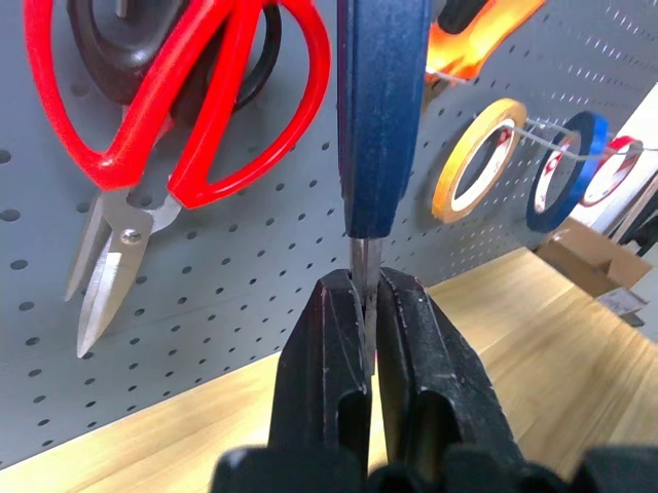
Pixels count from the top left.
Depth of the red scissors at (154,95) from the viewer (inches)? ~4.5 inches
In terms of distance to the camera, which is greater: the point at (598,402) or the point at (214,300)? the point at (598,402)
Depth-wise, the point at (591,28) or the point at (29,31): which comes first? the point at (29,31)
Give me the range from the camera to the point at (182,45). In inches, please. ~4.3 inches
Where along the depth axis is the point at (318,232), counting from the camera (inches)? ~11.6 inches
